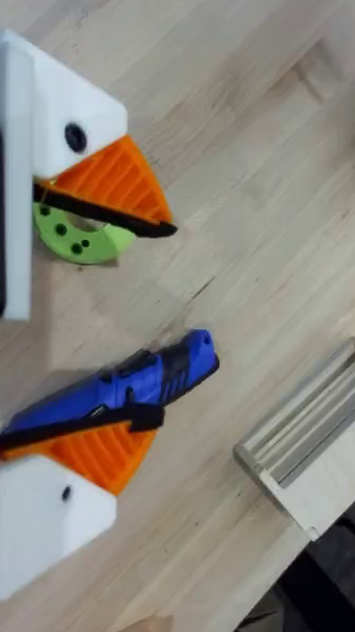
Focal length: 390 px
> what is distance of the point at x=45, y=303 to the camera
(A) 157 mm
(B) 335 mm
B
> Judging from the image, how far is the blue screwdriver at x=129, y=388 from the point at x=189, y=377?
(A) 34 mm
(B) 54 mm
B
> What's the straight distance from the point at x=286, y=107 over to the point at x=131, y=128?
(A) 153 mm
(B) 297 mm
A
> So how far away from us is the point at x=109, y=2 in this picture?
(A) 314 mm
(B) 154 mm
A
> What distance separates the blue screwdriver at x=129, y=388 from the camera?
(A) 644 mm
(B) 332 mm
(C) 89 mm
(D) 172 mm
B
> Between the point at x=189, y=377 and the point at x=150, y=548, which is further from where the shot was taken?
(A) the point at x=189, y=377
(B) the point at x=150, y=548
B
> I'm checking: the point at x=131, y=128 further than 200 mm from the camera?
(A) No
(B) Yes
B
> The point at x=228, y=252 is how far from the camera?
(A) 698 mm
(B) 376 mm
B
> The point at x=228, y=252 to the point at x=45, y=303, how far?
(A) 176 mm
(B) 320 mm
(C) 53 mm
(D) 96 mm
A
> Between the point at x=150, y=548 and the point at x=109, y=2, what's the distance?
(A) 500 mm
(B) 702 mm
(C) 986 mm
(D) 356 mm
A
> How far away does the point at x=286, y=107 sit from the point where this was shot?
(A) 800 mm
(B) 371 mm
B
